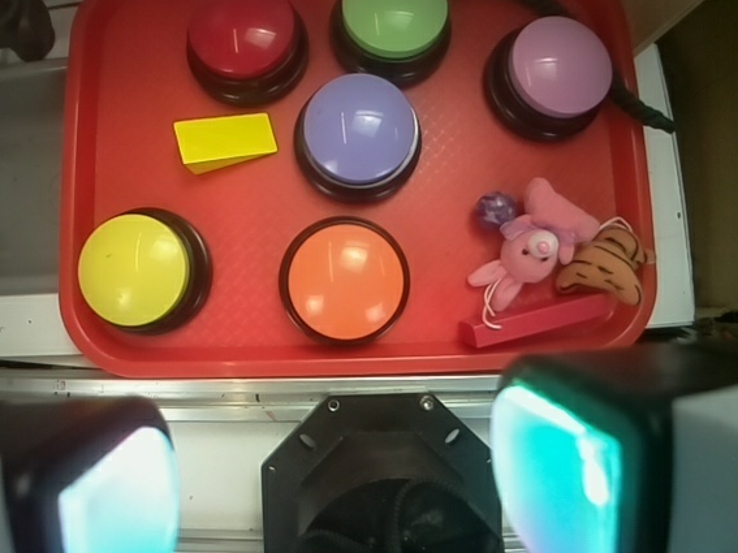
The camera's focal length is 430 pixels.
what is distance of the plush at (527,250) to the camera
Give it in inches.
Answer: 11.1 inches
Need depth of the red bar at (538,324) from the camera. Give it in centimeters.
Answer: 28.6 centimeters
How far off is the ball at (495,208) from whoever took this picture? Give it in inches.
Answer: 11.0 inches
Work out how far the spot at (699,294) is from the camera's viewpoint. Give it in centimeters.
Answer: 31.7 centimeters
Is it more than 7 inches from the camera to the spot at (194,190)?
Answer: yes
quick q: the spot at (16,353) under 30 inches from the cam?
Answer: yes
